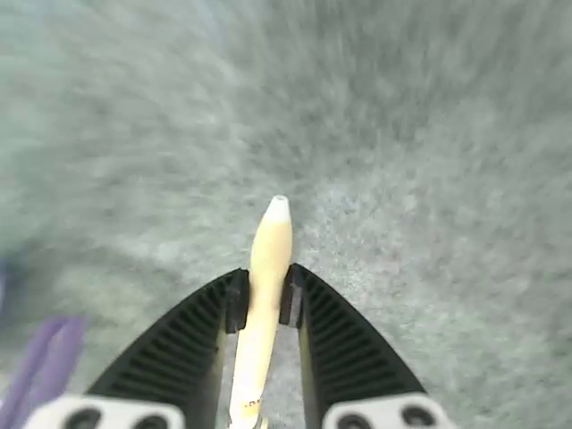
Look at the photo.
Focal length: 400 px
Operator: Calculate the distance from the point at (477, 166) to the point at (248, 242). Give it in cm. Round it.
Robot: 10 centimeters.
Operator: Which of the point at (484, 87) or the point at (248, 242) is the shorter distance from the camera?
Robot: The point at (484, 87).
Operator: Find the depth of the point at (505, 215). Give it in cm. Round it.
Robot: 16 centimeters.
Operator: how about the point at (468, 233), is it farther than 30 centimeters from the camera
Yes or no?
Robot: No.
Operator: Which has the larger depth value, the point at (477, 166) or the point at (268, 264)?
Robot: The point at (477, 166).
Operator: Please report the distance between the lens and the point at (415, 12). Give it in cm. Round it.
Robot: 14 centimeters.
